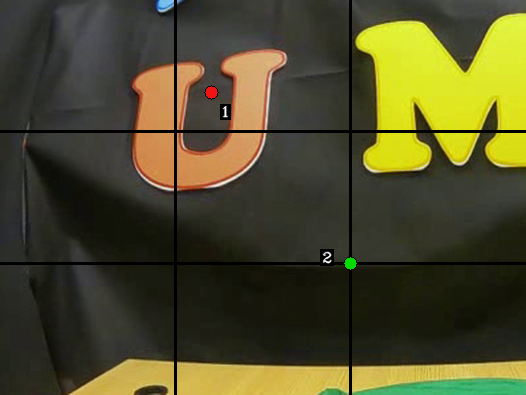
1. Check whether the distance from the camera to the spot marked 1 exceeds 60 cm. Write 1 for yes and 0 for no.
1
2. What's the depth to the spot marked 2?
Approximately 63.5 cm.
